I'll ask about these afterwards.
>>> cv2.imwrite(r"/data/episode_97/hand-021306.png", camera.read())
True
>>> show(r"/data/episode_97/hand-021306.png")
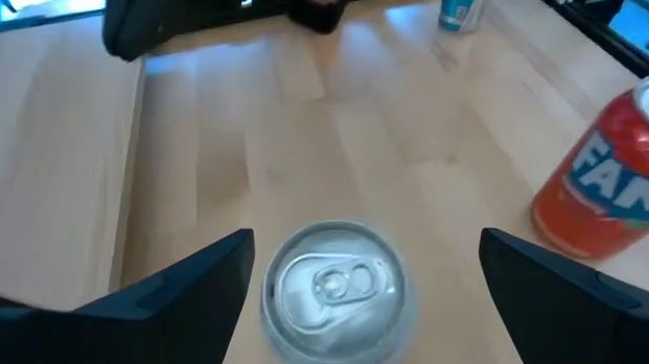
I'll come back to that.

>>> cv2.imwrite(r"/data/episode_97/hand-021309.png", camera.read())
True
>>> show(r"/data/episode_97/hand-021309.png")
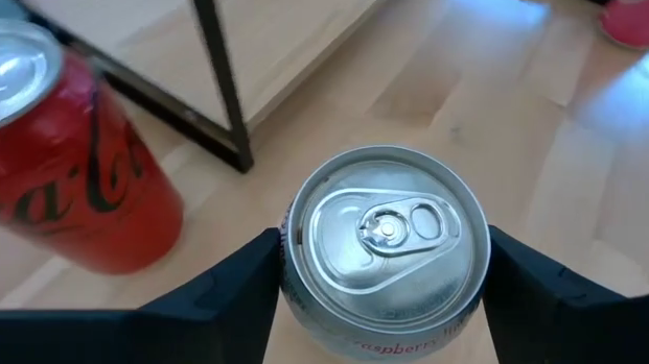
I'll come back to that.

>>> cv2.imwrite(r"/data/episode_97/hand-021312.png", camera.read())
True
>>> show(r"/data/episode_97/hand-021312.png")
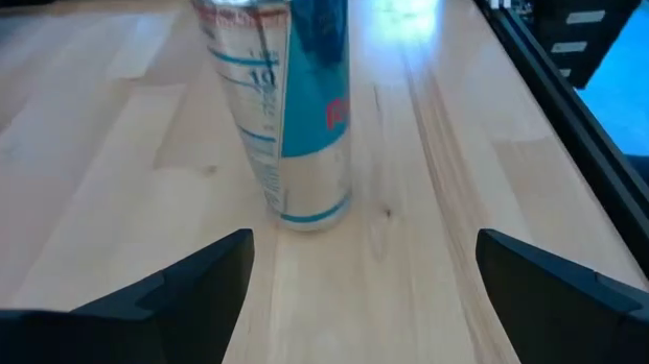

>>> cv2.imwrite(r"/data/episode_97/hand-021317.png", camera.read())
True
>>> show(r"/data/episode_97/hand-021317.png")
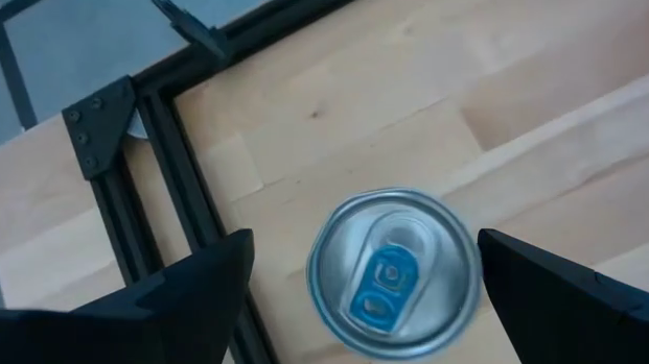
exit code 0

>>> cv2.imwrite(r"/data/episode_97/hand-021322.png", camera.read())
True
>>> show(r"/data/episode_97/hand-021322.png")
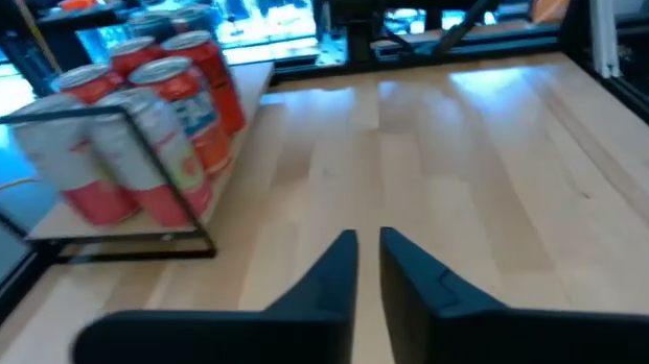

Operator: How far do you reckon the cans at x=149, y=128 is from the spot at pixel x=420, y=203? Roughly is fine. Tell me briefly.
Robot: 0.27 m
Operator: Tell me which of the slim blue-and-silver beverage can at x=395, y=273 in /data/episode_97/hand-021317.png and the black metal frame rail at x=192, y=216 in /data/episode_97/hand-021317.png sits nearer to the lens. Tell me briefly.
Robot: Pretty sure it's the slim blue-and-silver beverage can.
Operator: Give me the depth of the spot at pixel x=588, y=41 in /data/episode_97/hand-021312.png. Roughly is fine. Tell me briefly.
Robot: 0.47 m or so.
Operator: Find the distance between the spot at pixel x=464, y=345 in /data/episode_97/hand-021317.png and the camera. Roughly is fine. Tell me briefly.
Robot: I'd say 0.22 m.
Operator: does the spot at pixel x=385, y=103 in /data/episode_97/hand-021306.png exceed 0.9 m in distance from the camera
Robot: No.
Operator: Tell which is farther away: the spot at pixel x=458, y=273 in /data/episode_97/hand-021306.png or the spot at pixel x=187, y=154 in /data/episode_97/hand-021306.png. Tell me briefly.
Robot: The spot at pixel x=187, y=154 in /data/episode_97/hand-021306.png is the farther one.
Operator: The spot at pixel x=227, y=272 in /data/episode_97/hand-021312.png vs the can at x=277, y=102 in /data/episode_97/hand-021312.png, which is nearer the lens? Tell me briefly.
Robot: The spot at pixel x=227, y=272 in /data/episode_97/hand-021312.png is closest.
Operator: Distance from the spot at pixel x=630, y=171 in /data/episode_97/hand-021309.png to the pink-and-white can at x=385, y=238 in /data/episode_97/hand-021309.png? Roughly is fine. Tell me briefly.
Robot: Estimated: 0.29 m.
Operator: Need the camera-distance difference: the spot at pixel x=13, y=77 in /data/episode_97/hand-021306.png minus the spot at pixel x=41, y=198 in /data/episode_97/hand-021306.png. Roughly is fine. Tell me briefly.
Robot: Looks like 0.09 m.
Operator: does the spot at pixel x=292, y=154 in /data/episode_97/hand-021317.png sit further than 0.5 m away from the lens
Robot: No.
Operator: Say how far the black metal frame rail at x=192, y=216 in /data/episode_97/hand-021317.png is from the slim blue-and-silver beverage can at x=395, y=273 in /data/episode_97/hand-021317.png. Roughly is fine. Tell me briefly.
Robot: About 0.18 m apart.
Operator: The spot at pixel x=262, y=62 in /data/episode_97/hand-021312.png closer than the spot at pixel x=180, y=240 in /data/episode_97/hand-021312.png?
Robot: Yes.
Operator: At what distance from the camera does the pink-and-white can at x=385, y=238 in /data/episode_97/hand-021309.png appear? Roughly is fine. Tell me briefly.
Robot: It's roughly 0.09 m from the lens.
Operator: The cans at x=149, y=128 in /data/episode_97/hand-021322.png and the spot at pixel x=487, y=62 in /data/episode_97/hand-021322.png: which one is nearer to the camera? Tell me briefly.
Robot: The cans at x=149, y=128 in /data/episode_97/hand-021322.png, I think.
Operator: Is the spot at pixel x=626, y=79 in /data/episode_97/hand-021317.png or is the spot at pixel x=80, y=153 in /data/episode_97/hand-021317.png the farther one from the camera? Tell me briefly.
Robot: The spot at pixel x=80, y=153 in /data/episode_97/hand-021317.png, I'd say.
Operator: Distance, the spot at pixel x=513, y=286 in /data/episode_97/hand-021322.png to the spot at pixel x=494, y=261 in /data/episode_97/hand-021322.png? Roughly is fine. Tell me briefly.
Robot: Best guess: 0.03 m.
